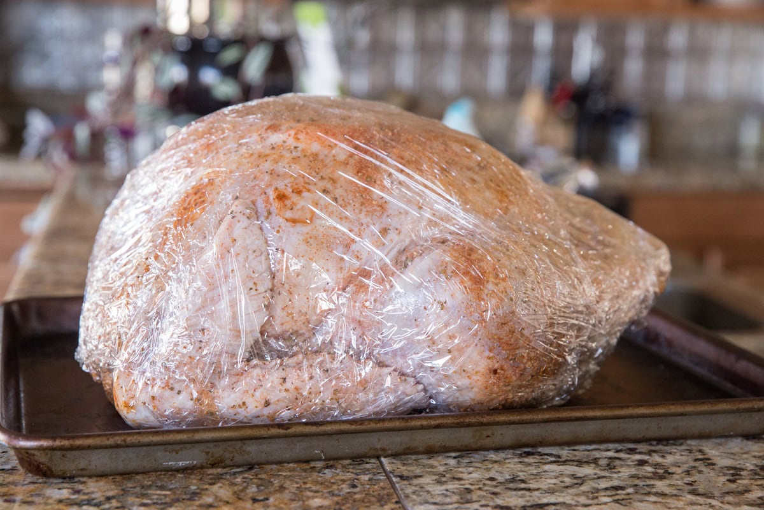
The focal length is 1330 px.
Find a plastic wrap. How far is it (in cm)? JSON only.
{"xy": [351, 273], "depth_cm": 84.8}
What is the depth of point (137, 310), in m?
0.843
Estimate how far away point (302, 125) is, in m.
0.891
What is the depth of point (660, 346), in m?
1.020
